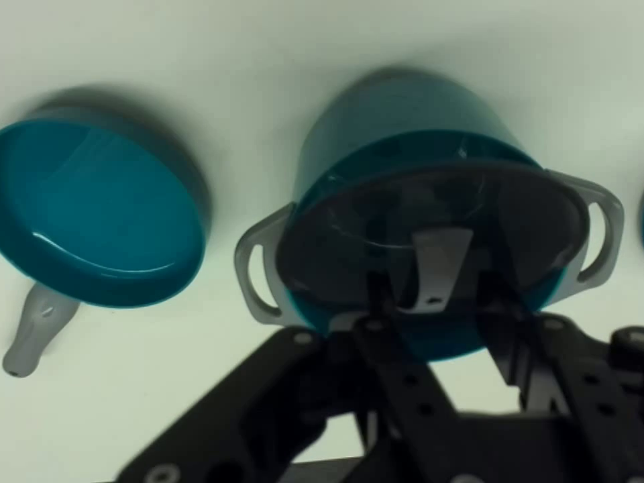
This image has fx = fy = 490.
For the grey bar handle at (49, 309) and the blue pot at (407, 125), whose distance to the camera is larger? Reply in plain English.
I think the grey bar handle.
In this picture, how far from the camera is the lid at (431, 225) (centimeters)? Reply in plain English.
I'd estimate 16.5 cm.
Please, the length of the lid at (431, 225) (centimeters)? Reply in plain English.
Approximately 10.9 cm.
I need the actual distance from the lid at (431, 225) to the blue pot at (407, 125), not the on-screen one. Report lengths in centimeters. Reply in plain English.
approx 3.6 cm
